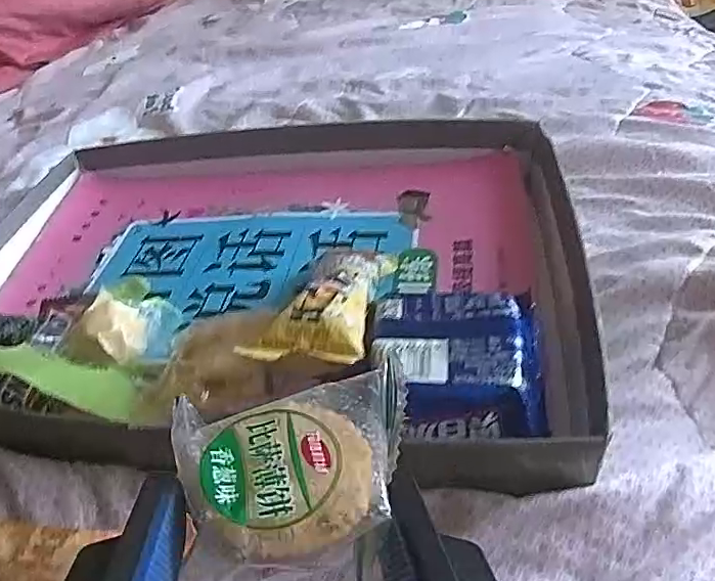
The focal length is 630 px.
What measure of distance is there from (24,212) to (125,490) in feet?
0.716

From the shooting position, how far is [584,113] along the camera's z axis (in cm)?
44.0

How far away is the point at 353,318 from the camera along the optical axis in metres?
0.202

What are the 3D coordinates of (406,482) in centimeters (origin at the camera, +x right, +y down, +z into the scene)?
(0.9, 3.4, 11.0)

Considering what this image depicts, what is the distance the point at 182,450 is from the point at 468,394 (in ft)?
0.344

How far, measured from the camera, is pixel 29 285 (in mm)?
315

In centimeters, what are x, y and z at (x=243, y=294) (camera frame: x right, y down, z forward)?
(-5.2, 0.2, 28.7)

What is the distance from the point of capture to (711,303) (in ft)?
0.799

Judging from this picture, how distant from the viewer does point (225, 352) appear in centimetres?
21.2

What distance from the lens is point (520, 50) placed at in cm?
61.2

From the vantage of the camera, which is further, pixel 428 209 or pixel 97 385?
pixel 428 209

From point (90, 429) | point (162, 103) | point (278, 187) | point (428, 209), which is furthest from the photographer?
point (162, 103)

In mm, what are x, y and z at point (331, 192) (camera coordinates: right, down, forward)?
(-14, -55, 354)

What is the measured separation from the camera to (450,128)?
0.353m

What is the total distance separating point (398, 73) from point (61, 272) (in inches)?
14.71

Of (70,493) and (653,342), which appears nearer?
(70,493)

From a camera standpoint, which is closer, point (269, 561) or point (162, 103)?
point (269, 561)

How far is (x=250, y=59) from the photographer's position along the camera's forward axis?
616 millimetres

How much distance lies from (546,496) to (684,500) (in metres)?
0.052

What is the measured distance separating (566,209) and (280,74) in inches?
15.20

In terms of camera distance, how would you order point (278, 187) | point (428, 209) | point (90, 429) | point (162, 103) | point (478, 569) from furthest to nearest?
point (162, 103), point (278, 187), point (428, 209), point (90, 429), point (478, 569)

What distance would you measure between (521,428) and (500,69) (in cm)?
44.8

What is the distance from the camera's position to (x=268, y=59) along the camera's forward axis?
0.614m
